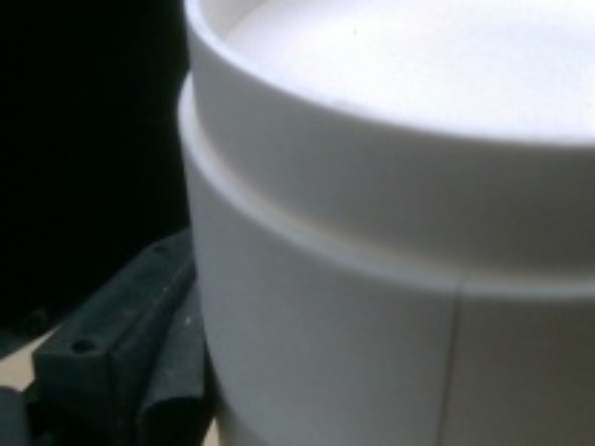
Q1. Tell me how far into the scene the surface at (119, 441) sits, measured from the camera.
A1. 2.8in

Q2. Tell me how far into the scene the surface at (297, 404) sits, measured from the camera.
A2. 2.3in

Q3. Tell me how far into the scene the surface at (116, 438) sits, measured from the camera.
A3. 2.8in

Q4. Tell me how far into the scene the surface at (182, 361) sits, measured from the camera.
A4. 3.0in

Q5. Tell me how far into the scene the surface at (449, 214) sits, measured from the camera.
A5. 1.7in

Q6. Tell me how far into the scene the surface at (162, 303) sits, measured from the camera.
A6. 3.1in

